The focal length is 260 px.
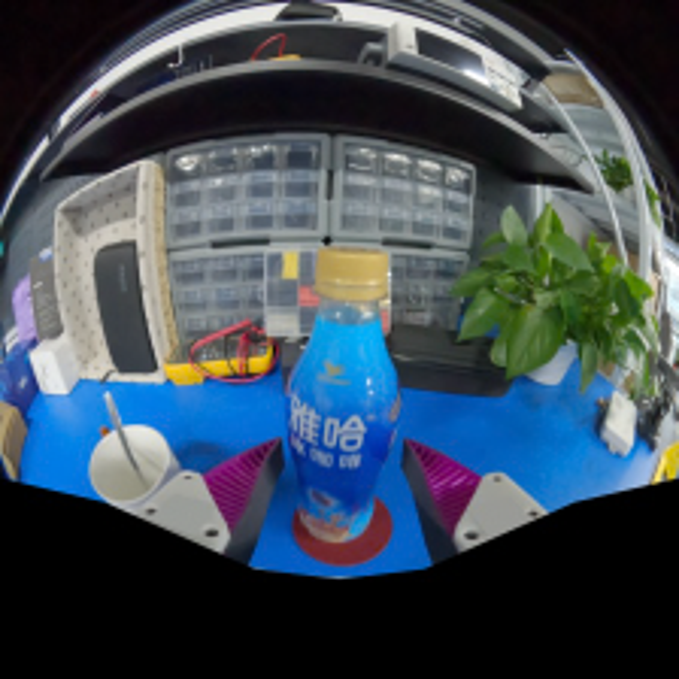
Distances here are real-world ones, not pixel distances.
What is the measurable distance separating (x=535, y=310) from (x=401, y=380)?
8.47 inches

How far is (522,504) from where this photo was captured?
0.062 m

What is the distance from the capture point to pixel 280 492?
22.2 centimetres

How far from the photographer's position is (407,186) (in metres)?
0.393

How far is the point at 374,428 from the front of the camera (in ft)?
0.367

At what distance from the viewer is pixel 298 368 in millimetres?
123

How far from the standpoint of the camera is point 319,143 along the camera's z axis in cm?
33.6

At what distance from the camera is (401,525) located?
19.2 centimetres

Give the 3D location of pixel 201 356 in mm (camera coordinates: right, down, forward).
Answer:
(-214, 28, 365)

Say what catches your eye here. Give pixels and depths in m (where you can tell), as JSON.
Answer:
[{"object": "leafy green plant", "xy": [565, 298], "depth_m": 0.227}, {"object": "white cup", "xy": [128, 462]}, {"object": "blue tabletop", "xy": [516, 425], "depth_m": 0.303}, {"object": "boxy appliance", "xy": [116, 280]}, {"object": "round red coaster", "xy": [344, 553], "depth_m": 0.163}, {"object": "blue plastic bottle", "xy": [344, 425], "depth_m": 0.108}]

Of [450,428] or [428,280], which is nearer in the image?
[450,428]

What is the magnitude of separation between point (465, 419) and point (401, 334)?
15.8 cm

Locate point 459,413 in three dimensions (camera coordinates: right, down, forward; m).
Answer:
(0.166, 0.107, 0.337)

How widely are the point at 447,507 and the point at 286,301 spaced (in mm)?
353

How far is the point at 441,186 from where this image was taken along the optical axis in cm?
39.9

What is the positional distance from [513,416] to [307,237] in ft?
1.405

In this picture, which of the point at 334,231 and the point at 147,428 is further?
the point at 334,231

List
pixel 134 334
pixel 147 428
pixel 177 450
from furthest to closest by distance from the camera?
pixel 134 334, pixel 177 450, pixel 147 428
